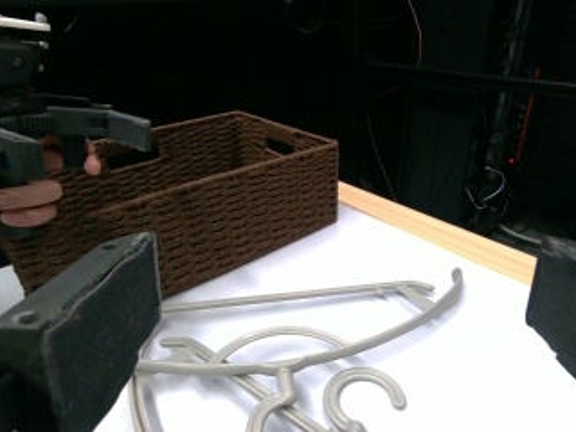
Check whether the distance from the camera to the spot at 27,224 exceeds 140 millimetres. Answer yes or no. yes
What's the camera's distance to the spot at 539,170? It's about 149.1 centimetres away.
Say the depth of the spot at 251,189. That's 45.3 centimetres.
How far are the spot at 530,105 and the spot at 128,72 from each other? Estimated: 152.0 centimetres.
